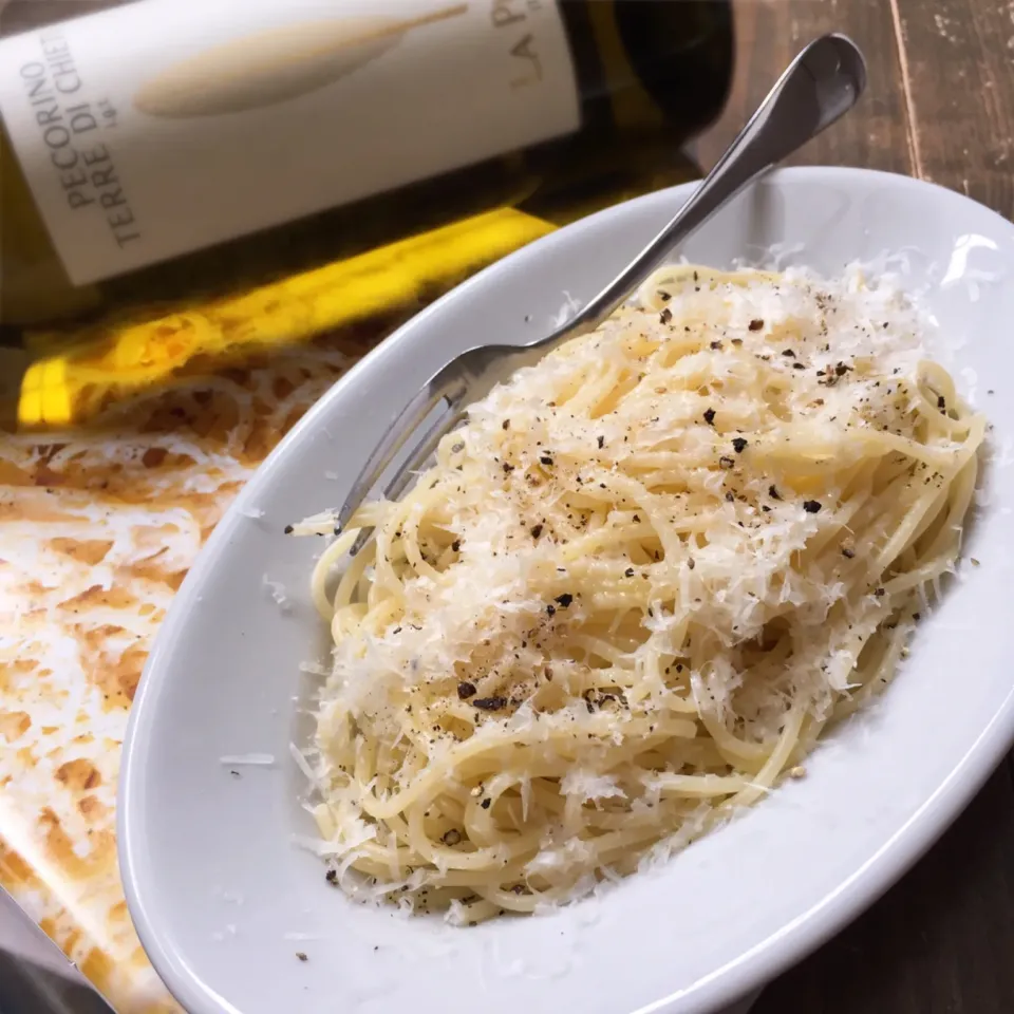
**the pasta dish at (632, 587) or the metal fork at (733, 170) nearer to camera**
the pasta dish

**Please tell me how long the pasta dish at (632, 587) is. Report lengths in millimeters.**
176 millimeters

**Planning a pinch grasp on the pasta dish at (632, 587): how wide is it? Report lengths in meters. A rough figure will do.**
0.11 meters

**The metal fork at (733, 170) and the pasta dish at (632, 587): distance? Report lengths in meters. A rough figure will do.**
0.12 meters

